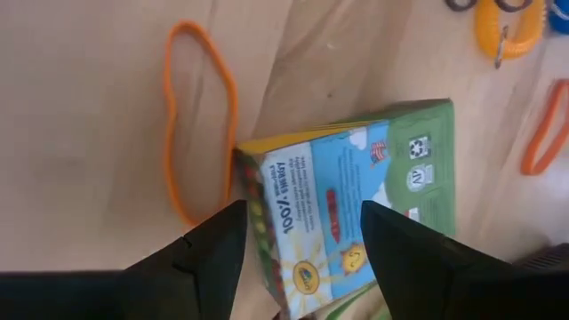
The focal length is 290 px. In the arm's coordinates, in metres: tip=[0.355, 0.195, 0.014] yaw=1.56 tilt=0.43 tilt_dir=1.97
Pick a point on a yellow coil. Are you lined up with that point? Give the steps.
Yellow coil: at (520, 41)
Where the gripper would land: (309, 211)
Offset right in the picture: about 0.159 m
Offset up in the picture: about 0.079 m
Picture right, in the arm's axes = (cos(yaw), sin(yaw)) = (cos(1.56), sin(1.56)) = (0.011, 1.000)
Picture up, in the arm's axes = (-sin(yaw), cos(yaw)) = (-1.000, 0.011)
Move = offset right * picture right + offset up * picture up = 0.159 * (0.011, 1.000) + 0.079 * (-1.000, 0.011) = (-0.077, 0.160) m
Target = tip + move = (0.355, 0.195) + (-0.077, 0.160) = (0.278, 0.355) m
Length of the move = sqrt((-0.077)^2 + 0.160^2) = 0.178 m
Lined up (within 0.02 m)? 0.178 >= 0.02, so no
